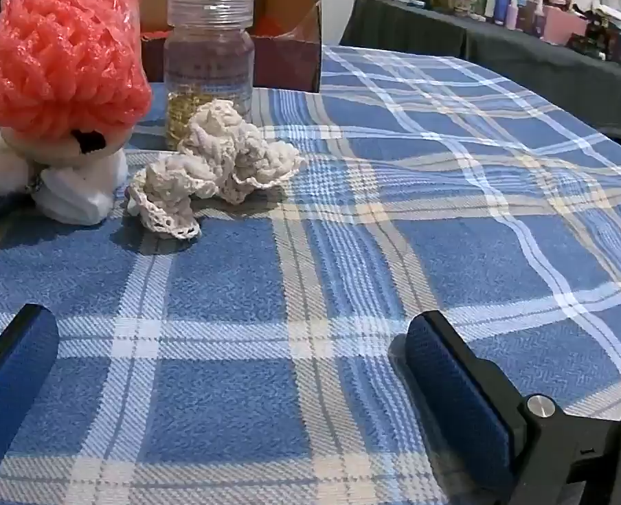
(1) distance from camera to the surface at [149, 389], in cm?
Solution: 9.2 cm
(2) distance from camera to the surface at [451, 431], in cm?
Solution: 8.9 cm
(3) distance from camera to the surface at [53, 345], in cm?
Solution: 9.2 cm
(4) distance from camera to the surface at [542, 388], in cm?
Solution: 10.8 cm
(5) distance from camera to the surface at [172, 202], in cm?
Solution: 12.8 cm
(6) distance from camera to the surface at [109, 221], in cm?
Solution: 14.6 cm
